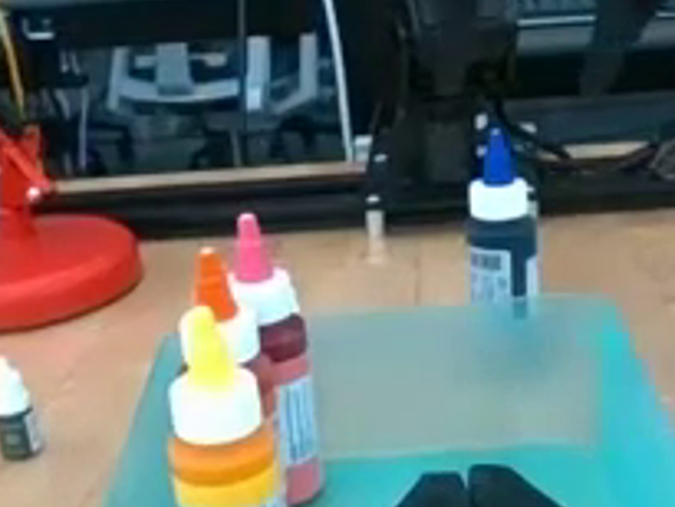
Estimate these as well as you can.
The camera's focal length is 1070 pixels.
1. So how far away from us is pixel (212, 232) in this picture? A rough figure will do.
~30 inches
2. Estimate the distance that separates pixel (113, 304) and pixel (212, 232). A rough figure will do.
~5 inches
3. Straight-line distance, pixel (567, 390) to pixel (70, 297)? A rough figure will do.
~13 inches
4. between pixel (567, 390) and pixel (113, 304) which is further from camera
Pixel (113, 304)
5. is pixel (512, 235) more distant from the lens than pixel (406, 218)
Reply YES or NO.
NO
6. Any idea how far pixel (512, 235) is from pixel (406, 218)? A rough figure will do.
~10 inches
